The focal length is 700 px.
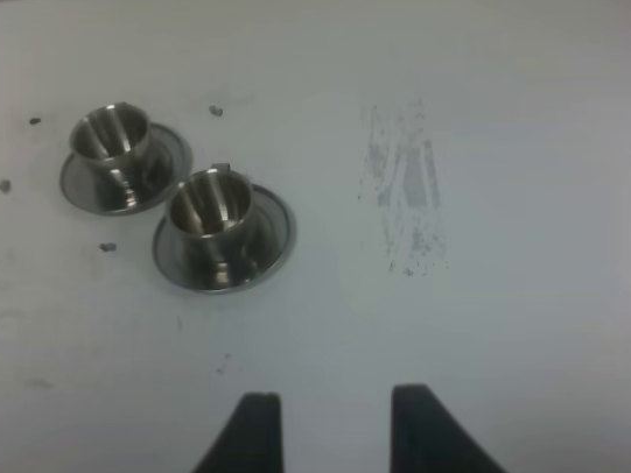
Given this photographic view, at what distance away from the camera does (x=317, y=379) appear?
408 mm

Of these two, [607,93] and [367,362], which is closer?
[367,362]

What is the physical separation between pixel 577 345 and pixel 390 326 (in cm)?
10.6

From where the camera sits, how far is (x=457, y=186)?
493mm

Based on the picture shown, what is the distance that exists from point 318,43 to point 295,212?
19.7 centimetres

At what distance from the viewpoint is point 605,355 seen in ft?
1.313

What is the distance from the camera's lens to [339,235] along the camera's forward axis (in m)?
0.476

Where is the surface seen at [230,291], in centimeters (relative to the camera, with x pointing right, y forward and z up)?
(-5.4, 44.6, -3.5)

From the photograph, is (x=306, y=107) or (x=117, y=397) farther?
(x=306, y=107)

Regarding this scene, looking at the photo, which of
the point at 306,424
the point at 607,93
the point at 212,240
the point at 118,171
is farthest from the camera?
the point at 607,93

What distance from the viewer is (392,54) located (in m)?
0.597

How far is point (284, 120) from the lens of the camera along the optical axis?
55.8 cm

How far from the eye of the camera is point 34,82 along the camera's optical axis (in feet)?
2.058

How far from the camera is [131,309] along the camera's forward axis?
455 mm

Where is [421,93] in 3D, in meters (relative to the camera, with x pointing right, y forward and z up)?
(0.084, 0.560, 0.113)

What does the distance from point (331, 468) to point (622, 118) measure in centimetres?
33.1

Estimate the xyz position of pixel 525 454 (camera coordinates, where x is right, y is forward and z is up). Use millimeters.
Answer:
(109, 369, -113)

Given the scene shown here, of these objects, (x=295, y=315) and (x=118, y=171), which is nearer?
(x=295, y=315)

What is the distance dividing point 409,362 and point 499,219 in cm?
12.4

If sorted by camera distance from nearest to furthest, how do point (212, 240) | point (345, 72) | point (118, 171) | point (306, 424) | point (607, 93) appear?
1. point (306, 424)
2. point (212, 240)
3. point (118, 171)
4. point (607, 93)
5. point (345, 72)

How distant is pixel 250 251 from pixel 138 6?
35.5cm

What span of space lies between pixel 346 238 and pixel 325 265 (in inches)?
1.02

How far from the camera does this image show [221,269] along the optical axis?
1.477ft
